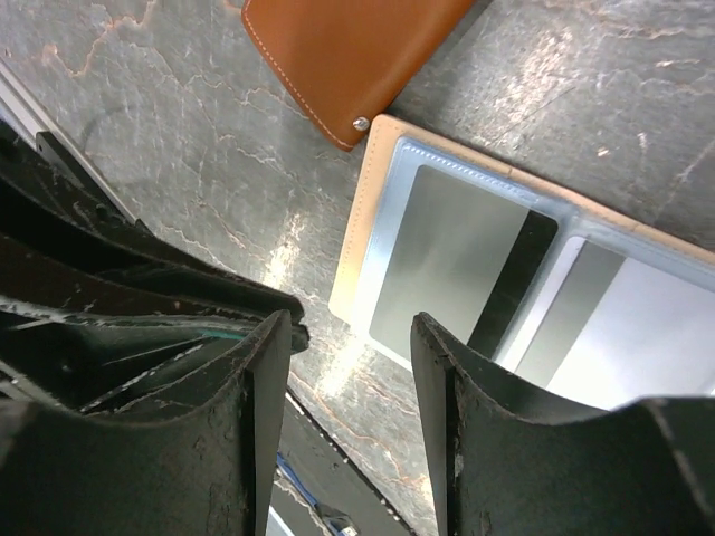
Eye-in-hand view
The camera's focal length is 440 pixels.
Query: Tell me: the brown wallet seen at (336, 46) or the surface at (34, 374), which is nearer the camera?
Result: The surface at (34, 374).
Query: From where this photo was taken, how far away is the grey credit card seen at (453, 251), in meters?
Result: 0.170 meters.
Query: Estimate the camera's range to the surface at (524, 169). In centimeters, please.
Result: 15.4 centimeters.
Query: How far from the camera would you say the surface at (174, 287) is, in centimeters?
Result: 15.4 centimeters.
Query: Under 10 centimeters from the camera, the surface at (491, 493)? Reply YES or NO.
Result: YES.
